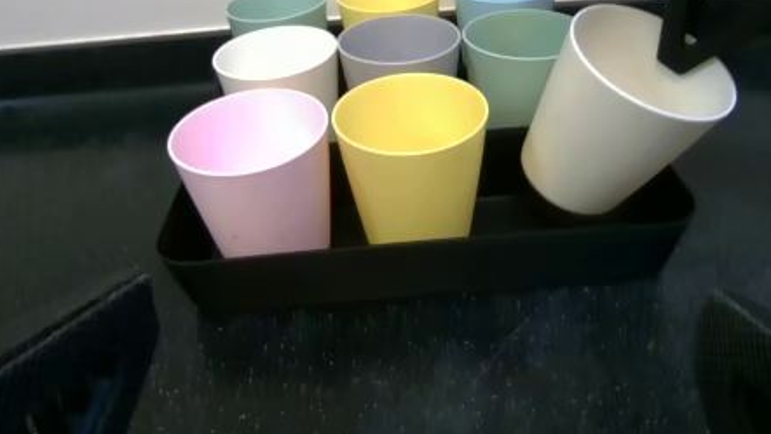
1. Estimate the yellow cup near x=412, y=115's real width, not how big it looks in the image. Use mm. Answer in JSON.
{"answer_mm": 62}
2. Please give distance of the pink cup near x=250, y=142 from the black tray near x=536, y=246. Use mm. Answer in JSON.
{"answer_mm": 156}
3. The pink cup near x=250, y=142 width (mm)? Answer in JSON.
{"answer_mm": 65}
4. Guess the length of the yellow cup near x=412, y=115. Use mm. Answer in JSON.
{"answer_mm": 87}
